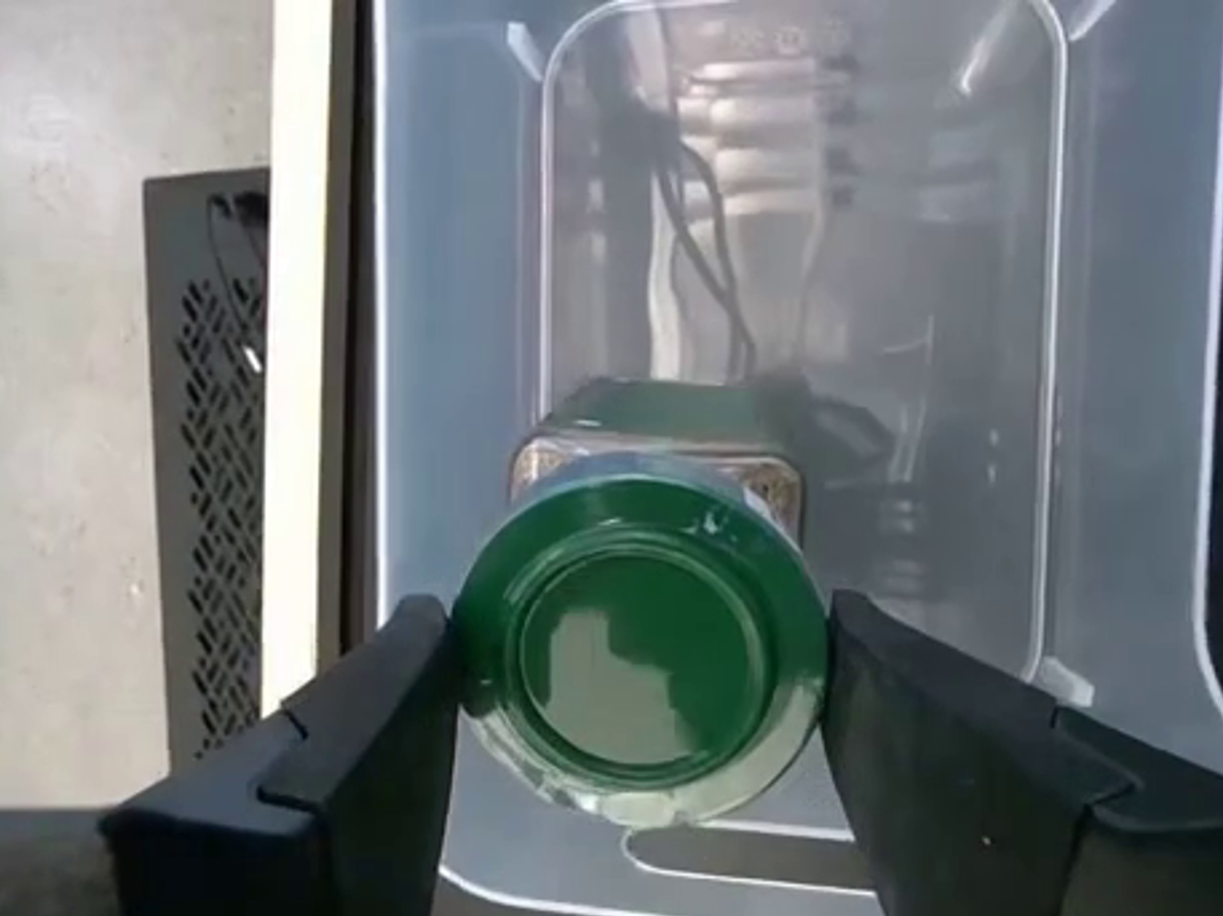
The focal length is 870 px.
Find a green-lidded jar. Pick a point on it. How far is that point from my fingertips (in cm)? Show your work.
Where the fingertips would meet: pixel (633, 643), depth ≈ 11.0 cm
Green-lidded jar: pixel (638, 617), depth ≈ 9.5 cm
Forward = object depth − fingertip depth = 9.5 − 11.0 = -1.5 cm
Right of the fingertips ≈ -0.1 cm
Down from the fingertips ≈ -0.5 cm
Distance = √(forward² + right² + down²) = √((-1.5)² + (-0.1)² + (-0.5)²) = 1.6 cm
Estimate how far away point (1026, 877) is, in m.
0.06
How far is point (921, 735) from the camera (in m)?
0.08
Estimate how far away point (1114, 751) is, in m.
0.07
